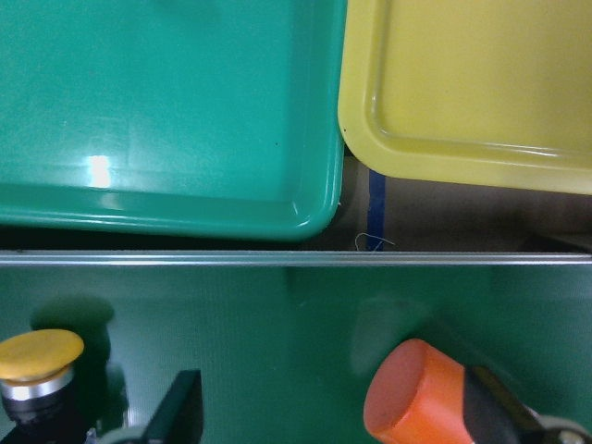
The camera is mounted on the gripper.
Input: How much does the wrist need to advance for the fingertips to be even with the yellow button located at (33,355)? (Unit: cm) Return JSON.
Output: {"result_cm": 2.7}
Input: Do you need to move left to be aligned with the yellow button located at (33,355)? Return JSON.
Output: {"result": true}
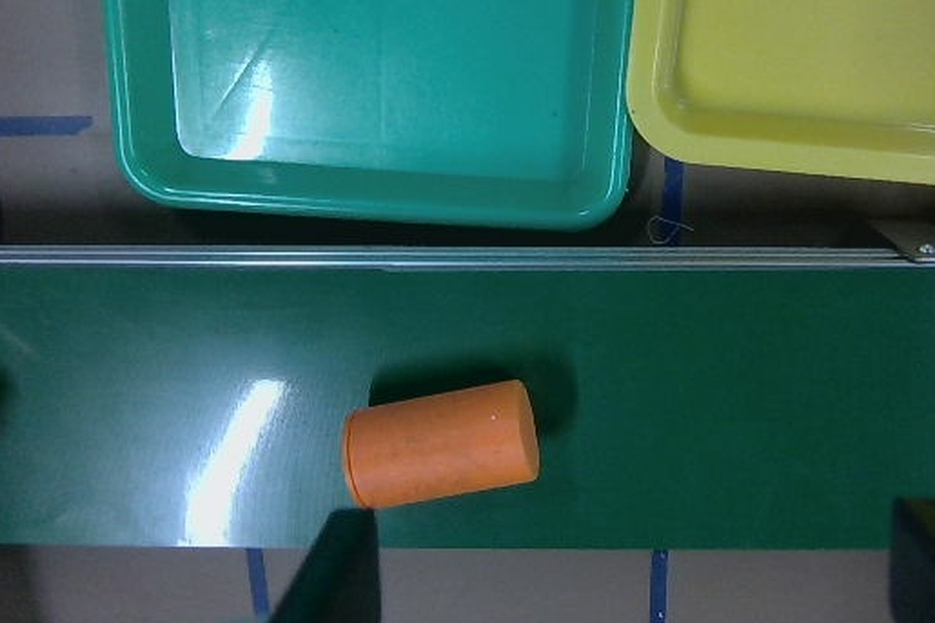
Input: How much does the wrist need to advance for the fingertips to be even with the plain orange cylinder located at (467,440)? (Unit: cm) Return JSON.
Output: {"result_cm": 20.3}
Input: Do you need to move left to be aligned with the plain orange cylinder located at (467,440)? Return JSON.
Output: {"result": true}
